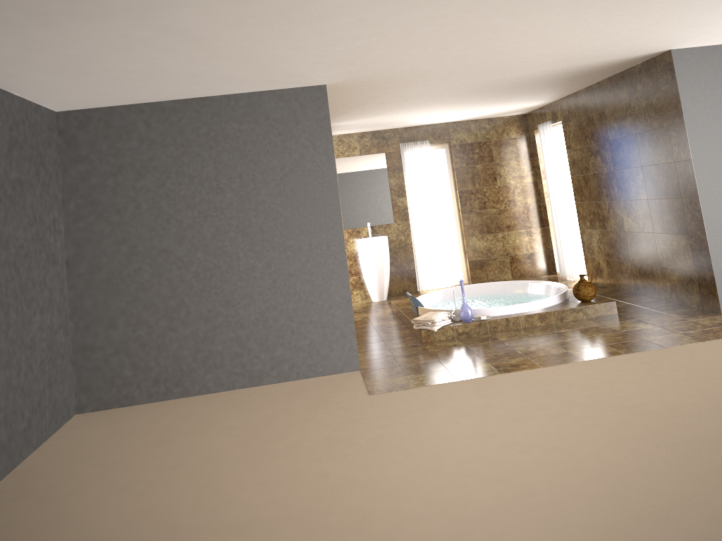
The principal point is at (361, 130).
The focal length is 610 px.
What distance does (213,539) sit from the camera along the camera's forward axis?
2706 mm

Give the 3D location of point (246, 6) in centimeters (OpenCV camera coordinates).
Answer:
(-61, -66, 324)

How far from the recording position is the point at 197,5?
10.3ft

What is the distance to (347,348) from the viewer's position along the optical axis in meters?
5.20

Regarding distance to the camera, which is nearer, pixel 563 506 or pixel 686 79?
pixel 563 506

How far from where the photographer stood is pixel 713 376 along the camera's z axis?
157 inches

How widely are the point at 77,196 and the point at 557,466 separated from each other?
13.6 feet

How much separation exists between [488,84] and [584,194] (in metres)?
2.52

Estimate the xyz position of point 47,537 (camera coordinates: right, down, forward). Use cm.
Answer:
(-150, 195, 292)

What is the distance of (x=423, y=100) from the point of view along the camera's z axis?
7.06 metres

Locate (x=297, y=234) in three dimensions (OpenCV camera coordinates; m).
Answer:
(-0.55, 0.90, 5.29)

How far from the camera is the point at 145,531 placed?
285 cm

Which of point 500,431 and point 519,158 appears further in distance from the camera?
point 519,158

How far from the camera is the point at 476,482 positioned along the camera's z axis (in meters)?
2.93

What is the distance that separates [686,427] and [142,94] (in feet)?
14.3

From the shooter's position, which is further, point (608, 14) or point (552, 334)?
point (552, 334)

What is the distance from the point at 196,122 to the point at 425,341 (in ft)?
9.84

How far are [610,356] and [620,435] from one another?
1.55 meters

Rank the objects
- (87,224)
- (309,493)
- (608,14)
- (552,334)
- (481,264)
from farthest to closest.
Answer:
(481,264)
(552,334)
(87,224)
(608,14)
(309,493)

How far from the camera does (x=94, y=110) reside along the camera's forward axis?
17.3 feet

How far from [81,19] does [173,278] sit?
272 cm

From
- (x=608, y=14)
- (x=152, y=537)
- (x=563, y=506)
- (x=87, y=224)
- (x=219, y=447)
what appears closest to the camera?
(x=563, y=506)

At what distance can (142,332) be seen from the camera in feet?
16.6
